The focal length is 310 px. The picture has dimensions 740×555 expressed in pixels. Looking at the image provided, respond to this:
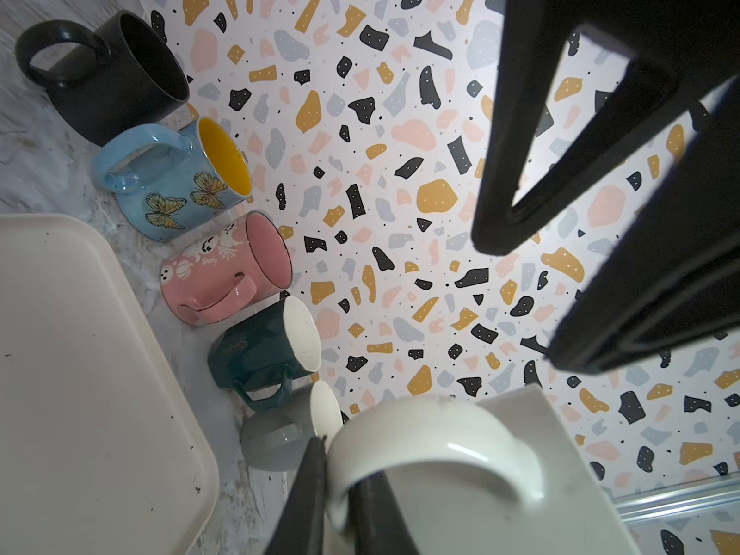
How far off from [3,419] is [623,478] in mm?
873

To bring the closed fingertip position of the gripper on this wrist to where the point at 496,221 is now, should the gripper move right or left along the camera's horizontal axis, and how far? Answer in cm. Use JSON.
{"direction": "right", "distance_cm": 5.1}

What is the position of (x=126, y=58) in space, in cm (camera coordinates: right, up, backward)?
(-21.3, 17.9, -25.0)

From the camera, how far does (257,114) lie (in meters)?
0.527

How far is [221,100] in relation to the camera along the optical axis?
0.524m

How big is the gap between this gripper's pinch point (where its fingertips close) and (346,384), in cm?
55.7

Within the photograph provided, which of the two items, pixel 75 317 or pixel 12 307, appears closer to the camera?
pixel 12 307

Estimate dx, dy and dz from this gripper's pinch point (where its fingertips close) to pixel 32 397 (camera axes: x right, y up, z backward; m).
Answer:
(-0.206, -0.023, -0.085)

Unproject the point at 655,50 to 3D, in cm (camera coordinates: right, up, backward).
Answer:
(6.7, 5.0, -8.1)

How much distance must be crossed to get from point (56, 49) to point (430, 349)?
0.639m

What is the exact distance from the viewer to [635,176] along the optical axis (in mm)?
528

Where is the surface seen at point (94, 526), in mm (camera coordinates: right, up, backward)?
(-182, -154, -189)

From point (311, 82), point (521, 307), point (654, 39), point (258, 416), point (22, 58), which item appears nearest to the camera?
point (654, 39)

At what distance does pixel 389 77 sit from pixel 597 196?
1.241 feet

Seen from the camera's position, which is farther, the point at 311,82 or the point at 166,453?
the point at 311,82

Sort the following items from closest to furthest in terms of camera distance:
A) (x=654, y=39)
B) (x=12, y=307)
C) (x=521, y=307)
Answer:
1. (x=654, y=39)
2. (x=12, y=307)
3. (x=521, y=307)

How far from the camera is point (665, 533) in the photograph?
23.48 inches

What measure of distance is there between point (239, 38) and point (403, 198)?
1.226ft

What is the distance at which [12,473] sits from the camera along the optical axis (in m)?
0.161

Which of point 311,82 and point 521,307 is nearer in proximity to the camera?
point 311,82

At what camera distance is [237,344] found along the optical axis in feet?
1.067

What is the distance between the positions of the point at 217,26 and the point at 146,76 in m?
0.334

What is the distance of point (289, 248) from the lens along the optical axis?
577 millimetres

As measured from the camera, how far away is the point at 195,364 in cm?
32.5

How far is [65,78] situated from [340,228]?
38.9cm

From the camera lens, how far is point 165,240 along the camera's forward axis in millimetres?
334

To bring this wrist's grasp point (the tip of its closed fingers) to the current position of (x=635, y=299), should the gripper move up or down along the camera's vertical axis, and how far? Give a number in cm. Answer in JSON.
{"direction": "up", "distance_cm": 4.6}
